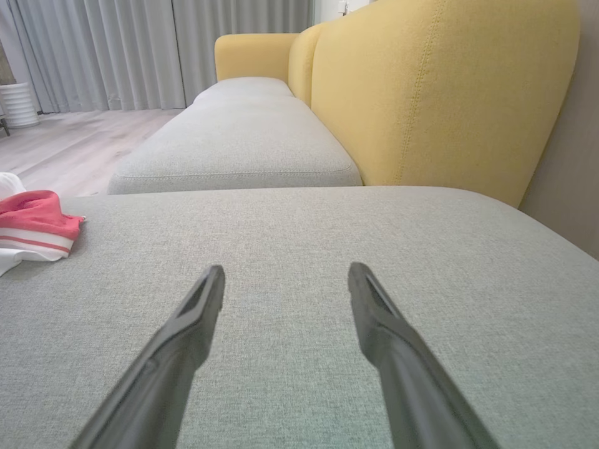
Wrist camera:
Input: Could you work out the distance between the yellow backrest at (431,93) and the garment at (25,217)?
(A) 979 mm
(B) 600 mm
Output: (B) 600 mm
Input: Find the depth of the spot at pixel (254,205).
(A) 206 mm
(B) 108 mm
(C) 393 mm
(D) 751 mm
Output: (C) 393 mm
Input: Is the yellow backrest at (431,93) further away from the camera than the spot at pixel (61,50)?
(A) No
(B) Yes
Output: (A) No
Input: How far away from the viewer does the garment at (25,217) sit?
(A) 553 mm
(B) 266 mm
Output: (B) 266 mm
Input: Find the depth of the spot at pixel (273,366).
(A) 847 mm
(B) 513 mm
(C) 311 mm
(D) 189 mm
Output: (D) 189 mm
